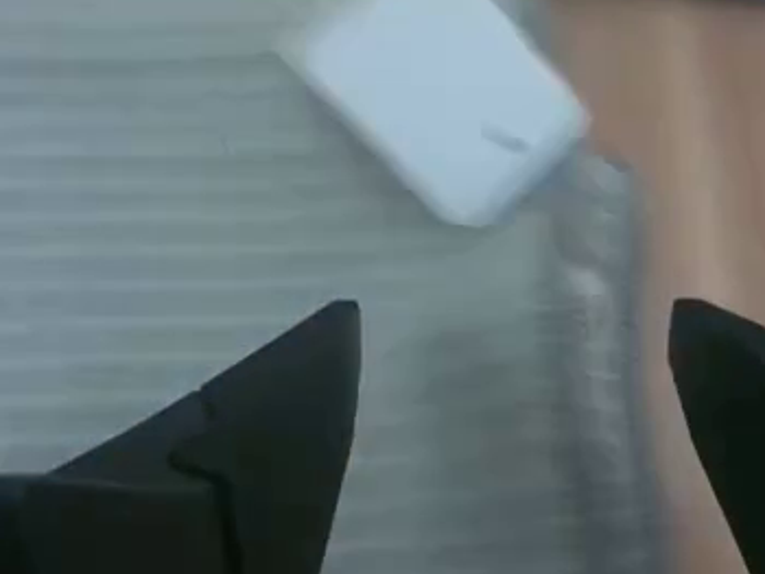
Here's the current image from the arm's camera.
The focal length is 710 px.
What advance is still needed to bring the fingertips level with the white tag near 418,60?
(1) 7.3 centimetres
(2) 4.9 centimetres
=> (2)
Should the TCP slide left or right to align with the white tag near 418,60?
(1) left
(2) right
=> (1)
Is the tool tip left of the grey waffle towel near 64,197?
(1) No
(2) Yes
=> (1)
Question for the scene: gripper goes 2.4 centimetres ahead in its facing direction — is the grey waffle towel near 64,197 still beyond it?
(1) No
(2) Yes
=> (2)
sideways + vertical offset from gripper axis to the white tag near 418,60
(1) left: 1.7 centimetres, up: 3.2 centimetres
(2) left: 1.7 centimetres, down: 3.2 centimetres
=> (1)
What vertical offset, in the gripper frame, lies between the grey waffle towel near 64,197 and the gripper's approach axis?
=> Up: 0.4 centimetres
